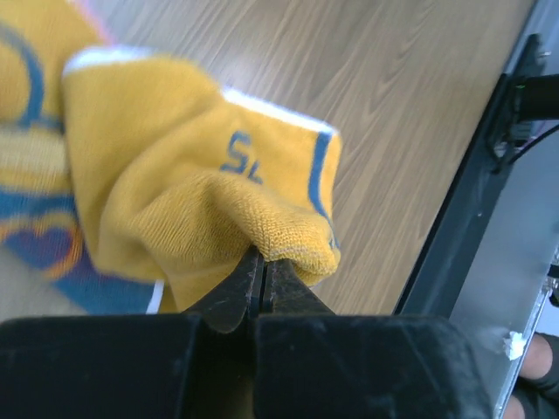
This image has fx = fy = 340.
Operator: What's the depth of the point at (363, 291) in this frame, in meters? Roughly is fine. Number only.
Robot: 0.37
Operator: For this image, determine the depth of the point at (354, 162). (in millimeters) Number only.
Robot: 326
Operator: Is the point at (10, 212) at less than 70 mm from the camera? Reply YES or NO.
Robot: NO
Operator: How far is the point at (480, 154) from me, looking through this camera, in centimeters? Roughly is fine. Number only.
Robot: 48
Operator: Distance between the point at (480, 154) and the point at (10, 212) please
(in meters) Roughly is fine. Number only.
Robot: 0.53
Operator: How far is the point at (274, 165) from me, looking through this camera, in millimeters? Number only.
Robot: 266
